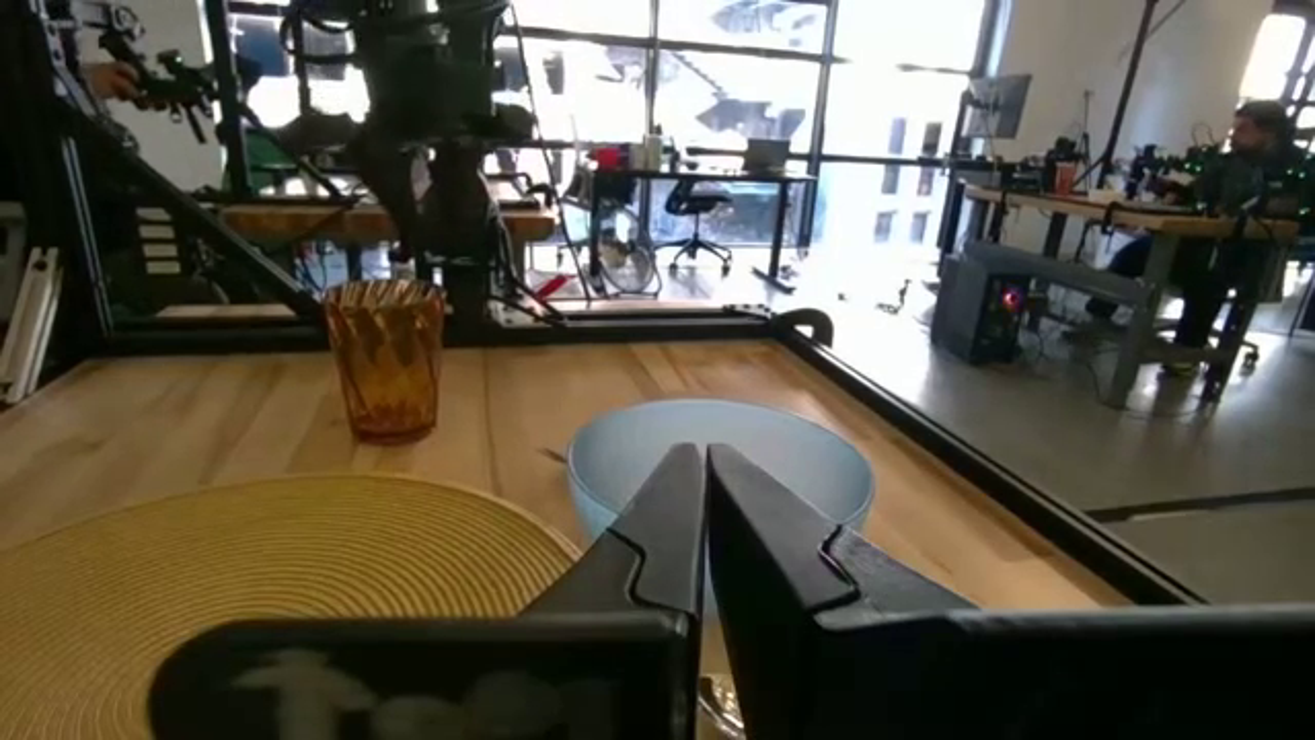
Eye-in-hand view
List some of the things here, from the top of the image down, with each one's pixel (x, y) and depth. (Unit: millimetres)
1. computer monitor: [997, 105]; 3599 mm
2. laptop: [771, 157]; 4356 mm
3. black desk: [605, 181]; 3815 mm
4. black office chair: [683, 200]; 4234 mm
5. wooden workbench: [364, 223]; 1594 mm
6. wooden workbench: [1184, 225]; 2493 mm
7. black computer tower: [979, 313]; 3155 mm
8. amber glass cup: [385, 336]; 479 mm
9. wooden workbench: [105, 436]; 499 mm
10. light blue bowl: [611, 457]; 422 mm
11. yellow woven placemat: [89, 611]; 327 mm

